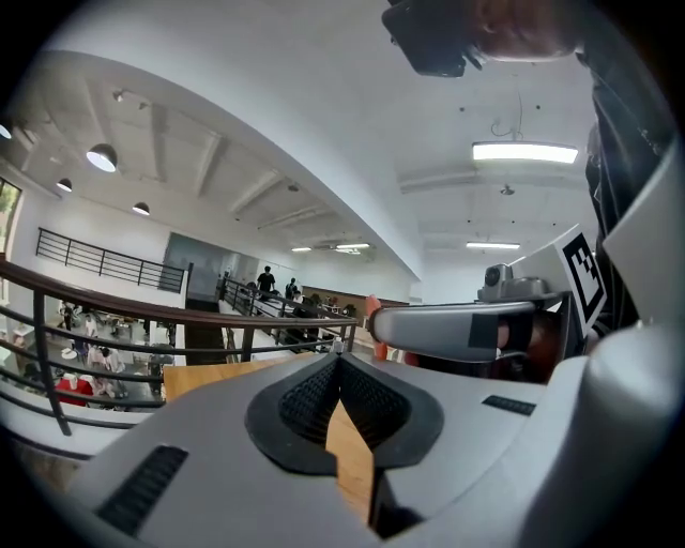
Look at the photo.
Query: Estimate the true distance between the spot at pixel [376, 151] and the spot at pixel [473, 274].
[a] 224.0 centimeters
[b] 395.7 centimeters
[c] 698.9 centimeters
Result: b
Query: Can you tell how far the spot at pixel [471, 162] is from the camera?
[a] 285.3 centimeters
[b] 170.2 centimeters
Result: b
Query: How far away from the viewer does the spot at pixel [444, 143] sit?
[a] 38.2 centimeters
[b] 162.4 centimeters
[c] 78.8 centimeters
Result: b
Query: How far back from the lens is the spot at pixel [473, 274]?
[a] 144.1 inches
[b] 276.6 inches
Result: a
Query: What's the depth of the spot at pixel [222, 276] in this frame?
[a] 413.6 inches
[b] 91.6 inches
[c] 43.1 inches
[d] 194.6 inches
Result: d
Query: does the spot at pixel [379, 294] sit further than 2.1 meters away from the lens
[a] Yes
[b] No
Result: a
